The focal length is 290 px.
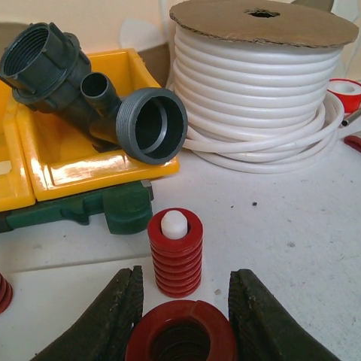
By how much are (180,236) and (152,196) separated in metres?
0.112

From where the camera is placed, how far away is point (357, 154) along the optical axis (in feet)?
0.984

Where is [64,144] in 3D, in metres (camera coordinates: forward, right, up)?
(0.323, -0.126, 0.040)

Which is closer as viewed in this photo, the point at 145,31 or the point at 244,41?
the point at 244,41

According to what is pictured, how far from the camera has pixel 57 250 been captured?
227 mm

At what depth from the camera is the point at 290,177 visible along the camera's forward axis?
0.279 metres

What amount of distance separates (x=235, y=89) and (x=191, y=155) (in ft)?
0.289

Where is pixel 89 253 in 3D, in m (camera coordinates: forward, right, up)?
(0.224, -0.070, -0.056)

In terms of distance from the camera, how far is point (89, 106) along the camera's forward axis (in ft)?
0.784

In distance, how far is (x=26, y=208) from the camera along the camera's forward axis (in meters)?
0.238

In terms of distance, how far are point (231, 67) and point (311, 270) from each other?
6.59 inches

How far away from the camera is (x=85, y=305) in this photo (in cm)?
18.0

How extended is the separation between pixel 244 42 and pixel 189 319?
208mm

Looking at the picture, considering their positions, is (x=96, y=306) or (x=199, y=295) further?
(x=199, y=295)

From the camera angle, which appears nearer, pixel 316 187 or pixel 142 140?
pixel 142 140

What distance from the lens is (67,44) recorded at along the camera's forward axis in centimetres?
21.9

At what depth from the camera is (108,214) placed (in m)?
0.226
